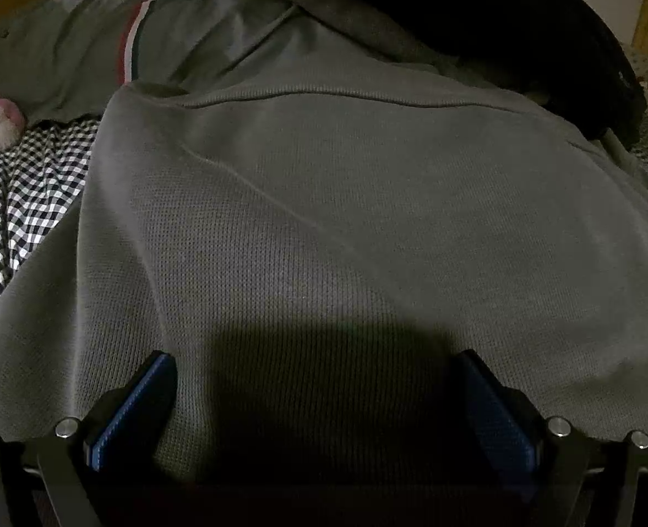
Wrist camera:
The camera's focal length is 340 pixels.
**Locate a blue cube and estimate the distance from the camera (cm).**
This photo doesn't show any blue cube.

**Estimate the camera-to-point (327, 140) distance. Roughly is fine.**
16 centimetres

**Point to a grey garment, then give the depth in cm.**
(346, 207), 14 centimetres

